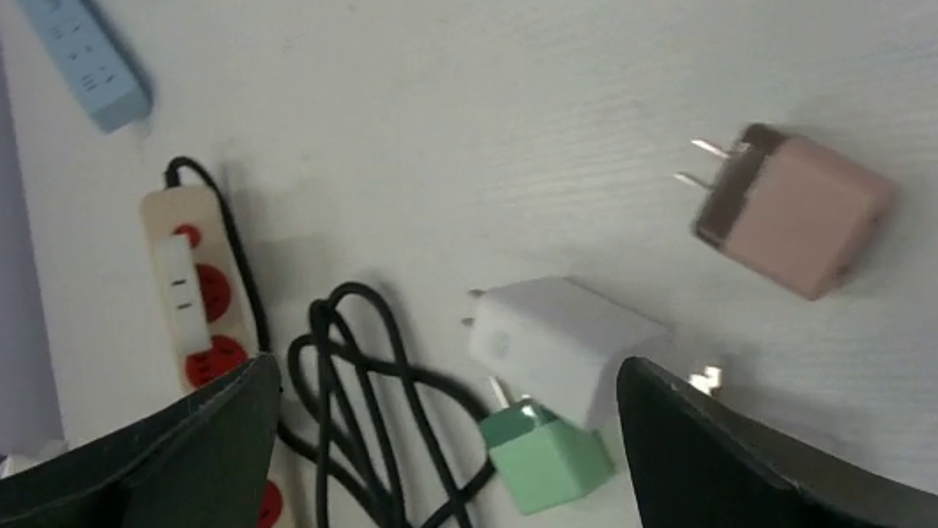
**Question:** Estimate the beige power strip's position minus the fingertip point, component-wise along the camera axes x right, y down, z forward, in millimetres.
**Answer:** (-140, -26, 229)

